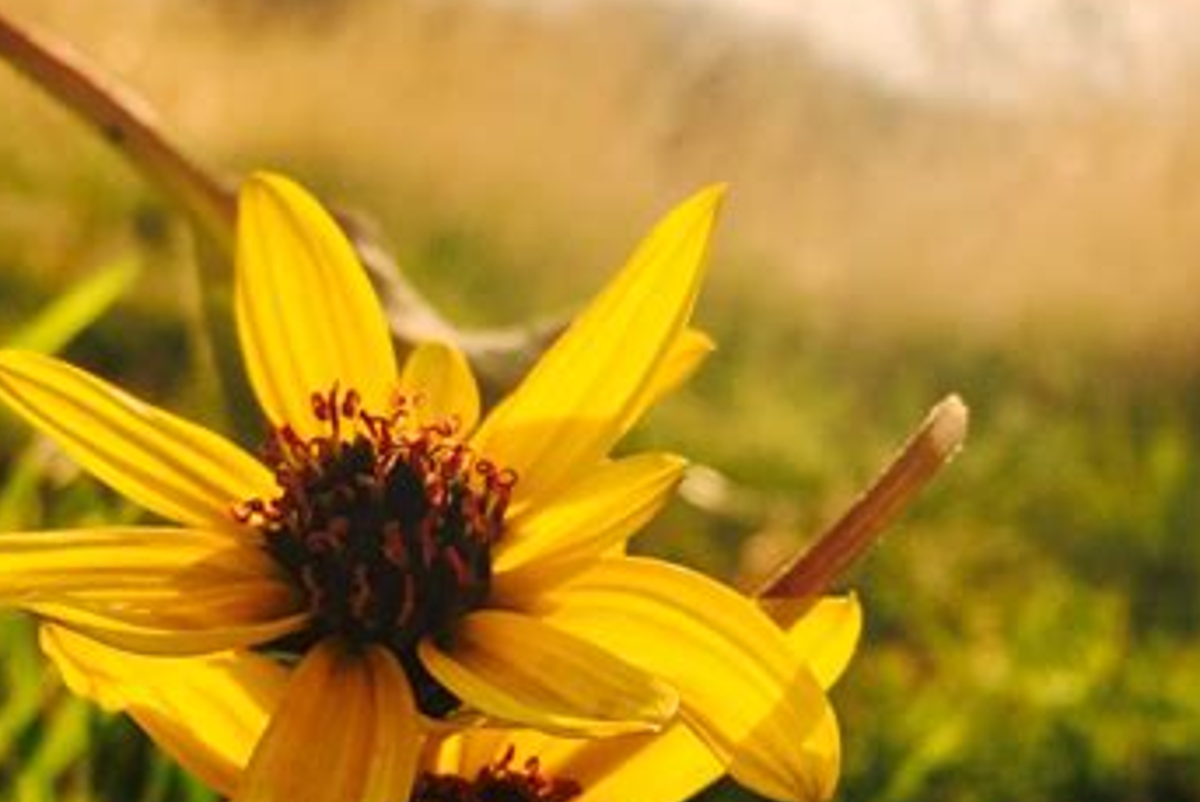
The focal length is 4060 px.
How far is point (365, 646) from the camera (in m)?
0.289
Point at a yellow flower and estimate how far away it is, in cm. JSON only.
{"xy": [411, 527], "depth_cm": 29.4}
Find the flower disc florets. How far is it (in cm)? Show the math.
Position in the image: (383, 520)
Endpoints: (288, 425), (460, 614)
Size in the image = √((460 − 288)² + (614 − 425)²) = 256 px
Actual size ≈ 1.9 cm
Depth = focal length × actual size / size in the image = 4060 × 1.9 / 256 = 30.1 cm
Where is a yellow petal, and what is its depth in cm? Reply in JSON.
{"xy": [85, 569], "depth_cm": 28.5}
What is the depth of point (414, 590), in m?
0.289
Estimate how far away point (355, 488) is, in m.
0.296
